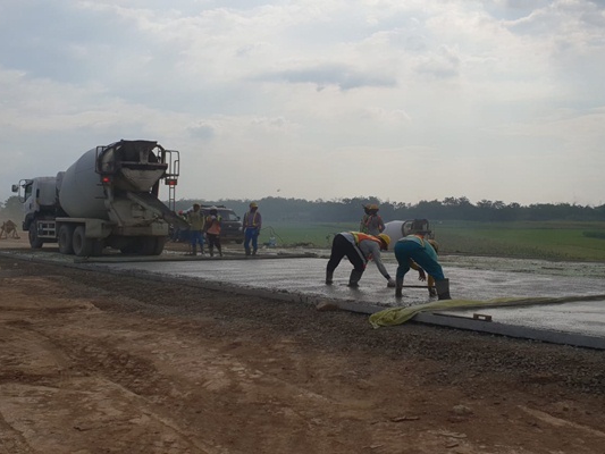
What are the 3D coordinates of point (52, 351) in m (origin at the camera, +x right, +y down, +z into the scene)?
(-2.85, 1.42, 8.27)

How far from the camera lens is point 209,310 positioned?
11255 millimetres

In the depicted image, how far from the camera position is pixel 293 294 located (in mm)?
11237

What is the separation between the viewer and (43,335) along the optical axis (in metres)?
9.23

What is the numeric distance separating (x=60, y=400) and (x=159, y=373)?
119cm

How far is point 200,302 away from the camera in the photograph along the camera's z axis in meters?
12.1

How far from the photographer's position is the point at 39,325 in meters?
10.0

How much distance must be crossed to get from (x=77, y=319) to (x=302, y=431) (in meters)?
6.06

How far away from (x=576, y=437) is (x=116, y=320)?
23.0ft

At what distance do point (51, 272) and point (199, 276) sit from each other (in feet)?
15.6

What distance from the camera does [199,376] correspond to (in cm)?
708

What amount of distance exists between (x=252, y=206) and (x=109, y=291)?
7.28 m

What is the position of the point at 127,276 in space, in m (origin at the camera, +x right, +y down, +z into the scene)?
(-3.83, 1.08, 15.84)

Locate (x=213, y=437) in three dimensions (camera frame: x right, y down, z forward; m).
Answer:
(-0.66, 1.56, 5.35)

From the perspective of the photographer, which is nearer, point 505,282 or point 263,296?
point 263,296

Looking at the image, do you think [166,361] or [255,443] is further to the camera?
[166,361]

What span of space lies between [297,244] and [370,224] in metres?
18.8

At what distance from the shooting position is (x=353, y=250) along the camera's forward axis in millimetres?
12466

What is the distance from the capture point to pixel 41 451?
4.95m

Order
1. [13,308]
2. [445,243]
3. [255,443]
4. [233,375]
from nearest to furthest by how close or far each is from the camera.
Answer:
1. [255,443]
2. [233,375]
3. [13,308]
4. [445,243]

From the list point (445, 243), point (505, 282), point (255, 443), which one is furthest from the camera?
point (445, 243)

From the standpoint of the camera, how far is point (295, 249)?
109 feet

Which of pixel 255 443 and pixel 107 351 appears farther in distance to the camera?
pixel 107 351
